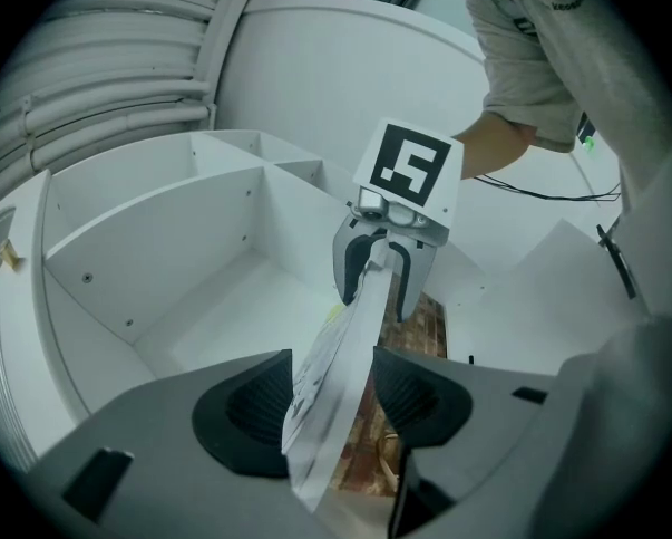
The z-distance from the camera to point x=256, y=145 is 545mm.
The range from the camera to the book @ x=336, y=374 is 118mm.
Of point x=343, y=422 and point x=340, y=254, the more distant from the viewpoint is point x=340, y=254.
